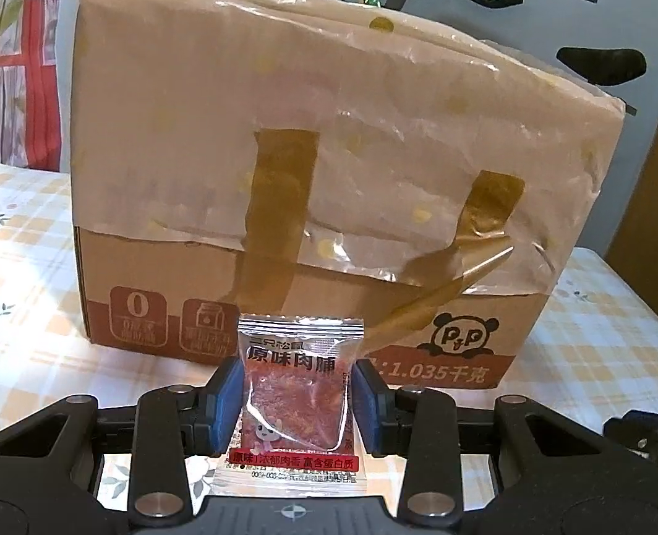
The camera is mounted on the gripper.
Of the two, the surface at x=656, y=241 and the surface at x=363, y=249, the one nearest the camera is the surface at x=363, y=249.
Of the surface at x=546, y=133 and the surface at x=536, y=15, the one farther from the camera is the surface at x=536, y=15.
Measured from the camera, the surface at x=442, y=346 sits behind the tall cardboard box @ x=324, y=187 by 7 cm.
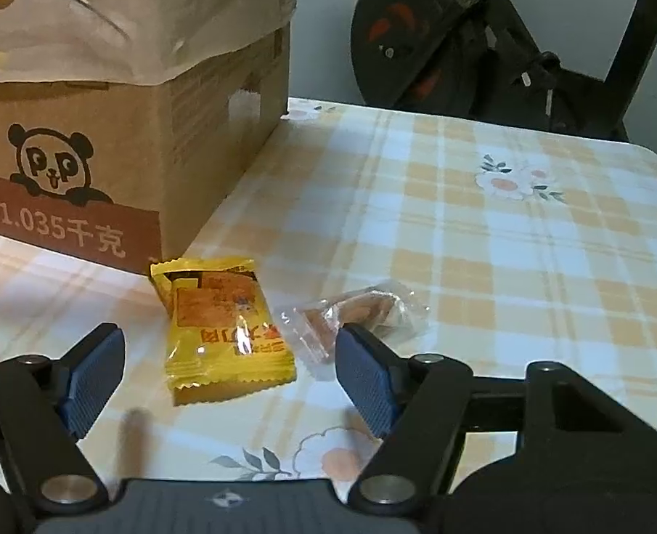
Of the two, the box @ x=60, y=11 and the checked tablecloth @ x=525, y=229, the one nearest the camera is the box.
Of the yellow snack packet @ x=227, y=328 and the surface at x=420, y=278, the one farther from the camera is the surface at x=420, y=278.
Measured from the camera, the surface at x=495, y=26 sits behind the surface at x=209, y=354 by 88 cm.
